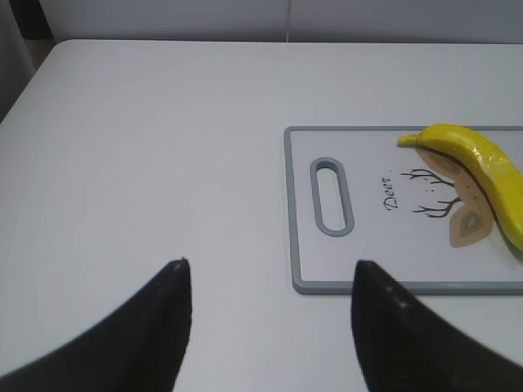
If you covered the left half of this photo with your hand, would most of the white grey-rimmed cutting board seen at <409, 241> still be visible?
Yes
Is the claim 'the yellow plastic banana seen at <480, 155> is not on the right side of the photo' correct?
No
